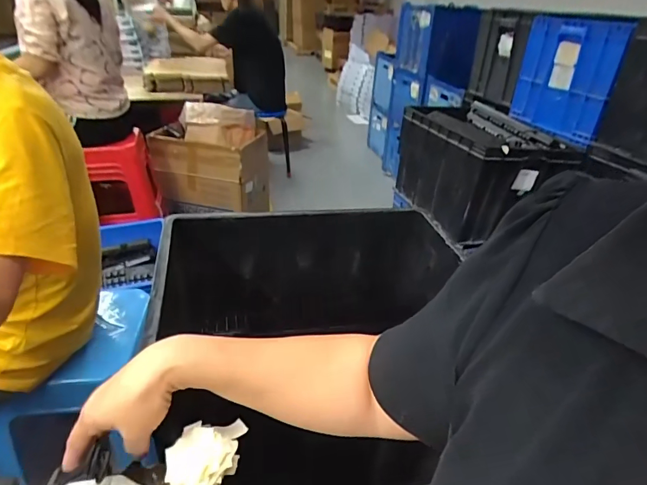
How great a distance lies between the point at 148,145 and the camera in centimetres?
205.1

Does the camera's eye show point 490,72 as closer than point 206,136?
Yes

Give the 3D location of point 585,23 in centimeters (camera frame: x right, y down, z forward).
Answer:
(80.2, -67.2, 128.9)

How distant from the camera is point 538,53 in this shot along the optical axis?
4.857 feet

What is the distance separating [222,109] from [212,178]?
0.327 m

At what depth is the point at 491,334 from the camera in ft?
0.730

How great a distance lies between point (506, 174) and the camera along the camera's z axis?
1358mm

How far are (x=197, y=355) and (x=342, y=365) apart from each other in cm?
13.3

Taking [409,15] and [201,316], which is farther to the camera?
[409,15]

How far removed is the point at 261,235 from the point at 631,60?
1.188 meters

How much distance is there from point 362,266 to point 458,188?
2.248 feet

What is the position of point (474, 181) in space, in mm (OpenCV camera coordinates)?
(478, -194, 1328)

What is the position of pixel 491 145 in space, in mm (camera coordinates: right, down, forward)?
(516, -298, 1287)

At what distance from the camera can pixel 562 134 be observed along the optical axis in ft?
4.773

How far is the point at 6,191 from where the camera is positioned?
48.5 cm

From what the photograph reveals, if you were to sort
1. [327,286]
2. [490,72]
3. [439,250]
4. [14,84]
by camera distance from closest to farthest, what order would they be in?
[14,84] → [439,250] → [327,286] → [490,72]

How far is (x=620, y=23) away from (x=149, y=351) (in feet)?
4.851

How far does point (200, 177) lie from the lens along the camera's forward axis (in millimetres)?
2013

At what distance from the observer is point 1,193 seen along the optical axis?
481mm

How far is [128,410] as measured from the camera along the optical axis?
36.6cm

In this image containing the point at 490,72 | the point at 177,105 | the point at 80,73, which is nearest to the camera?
the point at 80,73

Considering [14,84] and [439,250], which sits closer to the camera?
[14,84]

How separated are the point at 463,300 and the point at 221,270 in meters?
0.686
